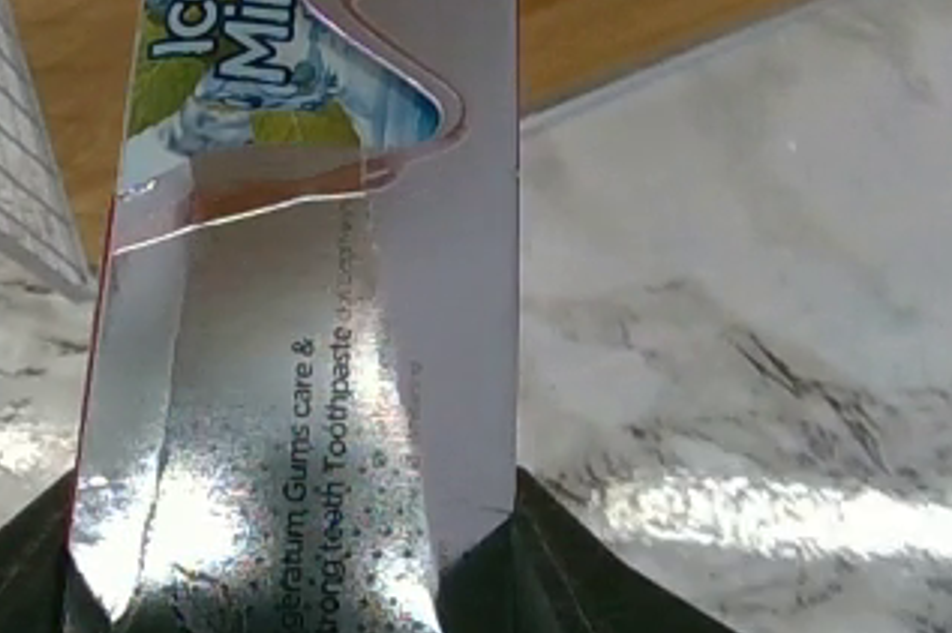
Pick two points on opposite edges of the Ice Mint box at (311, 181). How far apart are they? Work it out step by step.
Real size ≈ 4.4 cm
Edge pixels: (118, 181), (515, 181)
Apparent size = 515 − 118 = 397 px
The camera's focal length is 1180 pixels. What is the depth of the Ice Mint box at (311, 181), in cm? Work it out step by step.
Depth = focal length × real size / apparent size = 1180 × 4.4 / 397 = 13.1 cm
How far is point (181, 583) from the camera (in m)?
0.117
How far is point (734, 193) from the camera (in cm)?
25.9
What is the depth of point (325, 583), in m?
0.117
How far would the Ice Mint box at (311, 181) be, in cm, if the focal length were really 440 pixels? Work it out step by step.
Depth = focal length × real size / apparent size = 440 × 4.4 / 397 = 4.9 cm
